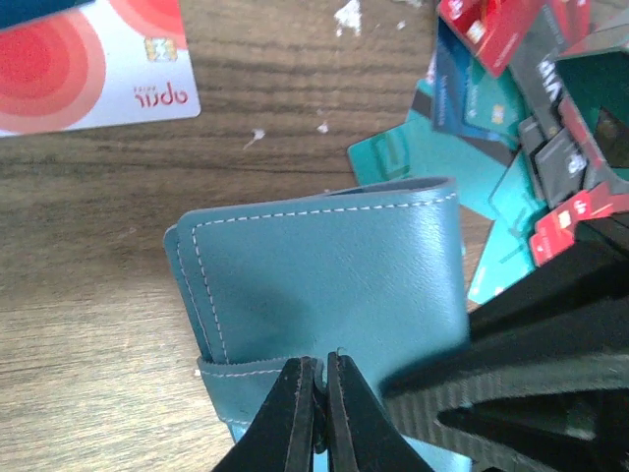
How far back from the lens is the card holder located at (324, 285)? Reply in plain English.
It's about 9.6cm away.
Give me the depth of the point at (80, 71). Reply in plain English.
It's 14.3cm away.
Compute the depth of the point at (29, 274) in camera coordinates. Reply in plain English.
Around 14.1cm.
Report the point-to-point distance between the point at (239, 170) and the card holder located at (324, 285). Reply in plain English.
Roughly 9.5cm.
